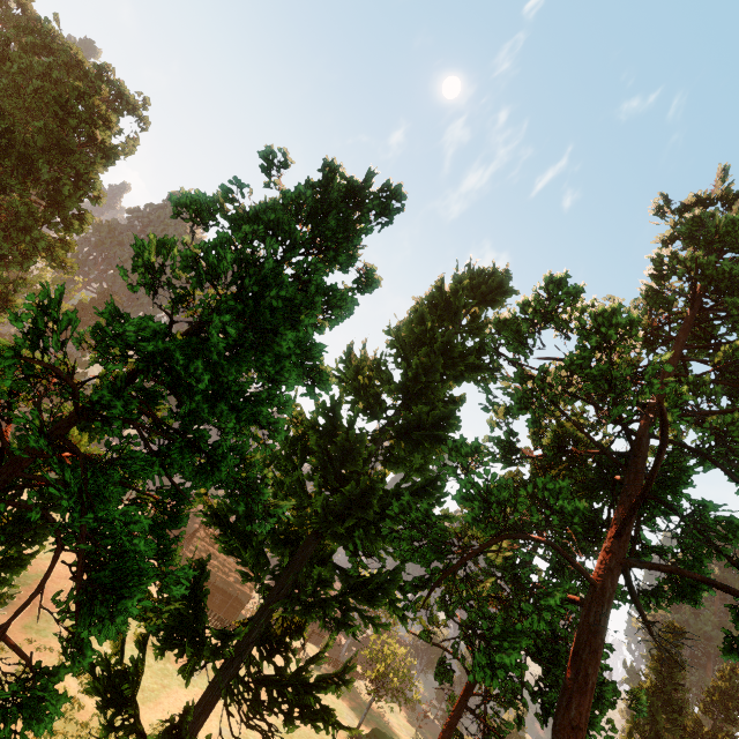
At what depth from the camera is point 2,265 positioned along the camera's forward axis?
78.3 feet

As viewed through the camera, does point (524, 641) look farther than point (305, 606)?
No

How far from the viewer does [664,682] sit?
3722 centimetres

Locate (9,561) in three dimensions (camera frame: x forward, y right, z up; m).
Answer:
(13.34, -12.98, -6.94)

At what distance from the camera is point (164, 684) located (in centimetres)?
3114

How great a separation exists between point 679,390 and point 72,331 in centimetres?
1683

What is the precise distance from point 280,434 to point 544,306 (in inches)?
398

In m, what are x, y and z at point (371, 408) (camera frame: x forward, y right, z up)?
(16.91, 0.08, -1.77)

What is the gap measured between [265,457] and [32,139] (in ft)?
77.4

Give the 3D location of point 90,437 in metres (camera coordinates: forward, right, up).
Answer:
(14.86, -11.21, -2.72)

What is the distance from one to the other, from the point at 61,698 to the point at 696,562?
66.3 feet

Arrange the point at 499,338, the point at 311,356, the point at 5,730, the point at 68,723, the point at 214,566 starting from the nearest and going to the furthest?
1. the point at 5,730
2. the point at 311,356
3. the point at 499,338
4. the point at 68,723
5. the point at 214,566

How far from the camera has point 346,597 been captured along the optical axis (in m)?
12.1

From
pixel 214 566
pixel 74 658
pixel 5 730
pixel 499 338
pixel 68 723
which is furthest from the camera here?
pixel 214 566

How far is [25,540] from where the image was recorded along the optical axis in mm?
13047

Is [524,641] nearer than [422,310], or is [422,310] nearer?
[524,641]

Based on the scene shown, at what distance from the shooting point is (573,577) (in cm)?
1852

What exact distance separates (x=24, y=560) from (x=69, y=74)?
39.7 meters

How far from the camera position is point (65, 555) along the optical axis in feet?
124

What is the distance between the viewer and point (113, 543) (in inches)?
295

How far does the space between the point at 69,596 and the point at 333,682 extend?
1182 centimetres

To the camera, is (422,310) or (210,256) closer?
(210,256)

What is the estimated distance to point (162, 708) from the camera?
28375mm
